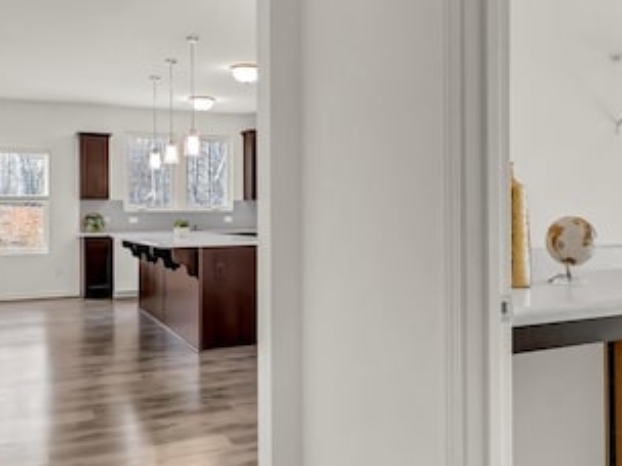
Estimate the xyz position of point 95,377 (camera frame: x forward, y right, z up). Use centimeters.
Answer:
(460, -148, -100)

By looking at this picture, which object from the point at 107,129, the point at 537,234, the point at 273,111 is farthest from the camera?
the point at 107,129

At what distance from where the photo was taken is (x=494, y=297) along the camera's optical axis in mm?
1308

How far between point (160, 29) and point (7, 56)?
191 centimetres

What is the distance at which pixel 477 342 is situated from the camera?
51.5 inches

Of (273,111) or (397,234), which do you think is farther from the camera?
(273,111)

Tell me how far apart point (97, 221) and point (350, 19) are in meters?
8.11

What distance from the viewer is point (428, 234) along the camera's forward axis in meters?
1.40

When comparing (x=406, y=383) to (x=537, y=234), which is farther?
(x=537, y=234)

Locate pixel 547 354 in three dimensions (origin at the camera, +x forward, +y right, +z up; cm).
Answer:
(238, 87, -45)

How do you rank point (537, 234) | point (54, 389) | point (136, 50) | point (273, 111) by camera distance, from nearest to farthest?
point (273, 111), point (537, 234), point (54, 389), point (136, 50)

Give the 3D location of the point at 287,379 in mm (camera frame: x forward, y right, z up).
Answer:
(1983, -68, -440)

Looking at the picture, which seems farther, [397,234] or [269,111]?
[269,111]

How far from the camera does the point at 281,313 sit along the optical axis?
1.98m

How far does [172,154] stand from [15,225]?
2.94 metres

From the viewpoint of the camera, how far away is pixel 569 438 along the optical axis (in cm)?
244

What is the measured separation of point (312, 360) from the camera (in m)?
1.94

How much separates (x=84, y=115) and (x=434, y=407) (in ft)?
28.9

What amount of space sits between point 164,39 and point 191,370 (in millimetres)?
2943

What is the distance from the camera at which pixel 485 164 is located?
132 cm

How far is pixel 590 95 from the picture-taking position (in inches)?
97.2

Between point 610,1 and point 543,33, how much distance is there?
39cm

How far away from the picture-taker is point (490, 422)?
1310 millimetres
